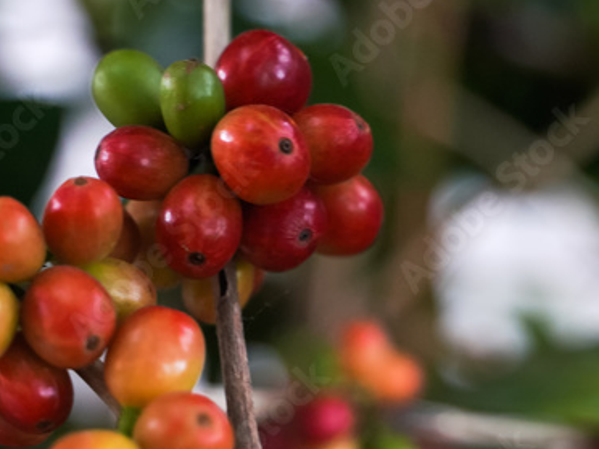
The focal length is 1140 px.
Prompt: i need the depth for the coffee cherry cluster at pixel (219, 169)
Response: 0.151 m

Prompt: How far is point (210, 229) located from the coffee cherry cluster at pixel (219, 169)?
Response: 0.008 m

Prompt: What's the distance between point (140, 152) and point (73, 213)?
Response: 0.014 m

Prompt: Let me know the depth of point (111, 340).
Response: 0.150 m

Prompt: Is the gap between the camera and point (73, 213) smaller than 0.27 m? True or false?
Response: True

